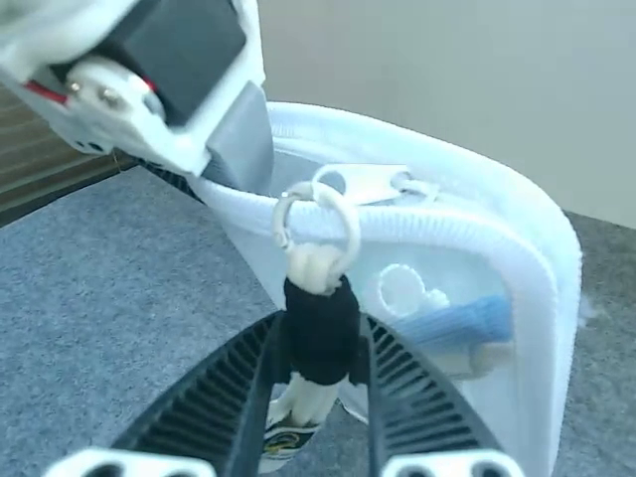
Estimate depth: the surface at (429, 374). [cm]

around 10.3 cm

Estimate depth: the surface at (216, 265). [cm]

around 43.4 cm

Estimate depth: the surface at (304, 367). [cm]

around 12.5 cm

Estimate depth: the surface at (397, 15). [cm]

around 47.9 cm

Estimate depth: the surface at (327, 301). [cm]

around 11.7 cm

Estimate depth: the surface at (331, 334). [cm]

around 12.0 cm

